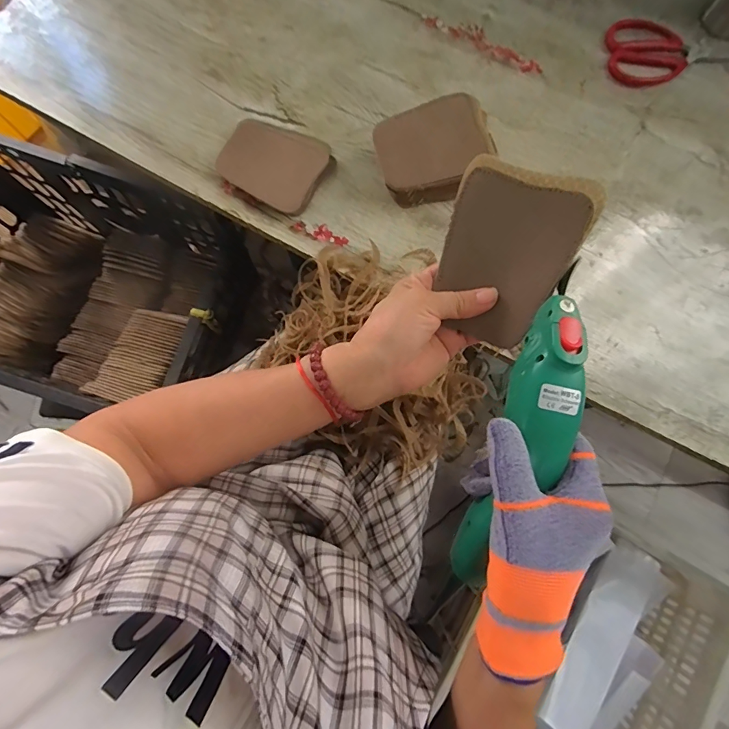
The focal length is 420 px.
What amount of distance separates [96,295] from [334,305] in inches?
21.88

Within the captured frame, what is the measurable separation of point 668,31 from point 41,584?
85.1cm

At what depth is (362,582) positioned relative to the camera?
0.286 metres

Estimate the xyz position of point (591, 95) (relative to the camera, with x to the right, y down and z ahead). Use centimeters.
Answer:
(29.5, -34.9, 53.9)

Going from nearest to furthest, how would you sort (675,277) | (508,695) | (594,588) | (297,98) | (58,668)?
(58,668) < (508,695) < (675,277) < (297,98) < (594,588)

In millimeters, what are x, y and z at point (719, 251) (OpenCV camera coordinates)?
(421, -134, 493)

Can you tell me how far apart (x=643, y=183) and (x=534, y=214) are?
0.350 m

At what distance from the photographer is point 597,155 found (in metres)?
0.523

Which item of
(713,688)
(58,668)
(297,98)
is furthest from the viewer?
(713,688)

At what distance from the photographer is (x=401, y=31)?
1.839 feet

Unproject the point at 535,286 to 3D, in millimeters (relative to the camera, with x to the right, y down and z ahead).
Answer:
(119, -54, 289)

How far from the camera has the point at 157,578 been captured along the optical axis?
0.553 feet

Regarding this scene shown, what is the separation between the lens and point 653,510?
3.103ft

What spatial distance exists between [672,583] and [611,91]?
83.6 cm

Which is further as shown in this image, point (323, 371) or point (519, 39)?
point (519, 39)

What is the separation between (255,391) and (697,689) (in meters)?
0.816

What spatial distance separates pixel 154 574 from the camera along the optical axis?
0.170m

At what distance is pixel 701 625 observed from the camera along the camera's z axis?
2.234 ft

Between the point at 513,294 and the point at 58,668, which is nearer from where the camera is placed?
the point at 58,668

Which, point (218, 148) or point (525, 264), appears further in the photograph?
point (218, 148)

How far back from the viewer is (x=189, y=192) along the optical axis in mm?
490

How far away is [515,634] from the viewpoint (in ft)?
0.799
